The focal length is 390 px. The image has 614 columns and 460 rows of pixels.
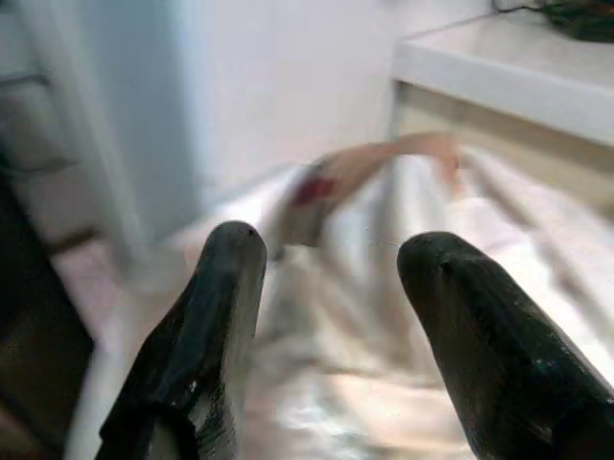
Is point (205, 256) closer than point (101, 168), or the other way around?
point (205, 256)

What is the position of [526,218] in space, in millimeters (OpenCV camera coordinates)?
(101, -2, 177)

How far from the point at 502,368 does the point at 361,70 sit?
0.932ft

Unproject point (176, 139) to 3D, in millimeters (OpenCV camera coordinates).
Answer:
(-80, -52, 237)

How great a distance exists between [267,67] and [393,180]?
130mm

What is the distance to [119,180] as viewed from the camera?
321 mm

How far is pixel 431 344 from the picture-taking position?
0.090m

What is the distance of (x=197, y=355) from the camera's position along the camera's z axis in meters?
0.058

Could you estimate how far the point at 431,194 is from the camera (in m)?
0.159

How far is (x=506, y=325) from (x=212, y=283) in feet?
0.167

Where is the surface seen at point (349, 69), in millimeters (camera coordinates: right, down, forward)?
(34, -119, 296)

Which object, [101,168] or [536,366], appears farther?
[101,168]

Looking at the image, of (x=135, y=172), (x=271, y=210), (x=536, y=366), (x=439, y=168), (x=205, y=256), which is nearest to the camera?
(x=536, y=366)

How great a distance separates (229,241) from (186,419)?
0.041 metres

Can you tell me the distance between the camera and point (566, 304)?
16.1cm

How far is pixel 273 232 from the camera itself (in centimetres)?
22.1

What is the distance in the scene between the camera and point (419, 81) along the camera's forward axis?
344mm

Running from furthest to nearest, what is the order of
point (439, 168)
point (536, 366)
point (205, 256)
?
point (439, 168)
point (205, 256)
point (536, 366)

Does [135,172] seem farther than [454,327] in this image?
Yes

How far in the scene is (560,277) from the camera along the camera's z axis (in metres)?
0.166

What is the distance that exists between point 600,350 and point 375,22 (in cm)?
25.2

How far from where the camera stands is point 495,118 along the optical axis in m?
0.317

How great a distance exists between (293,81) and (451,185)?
0.139 metres
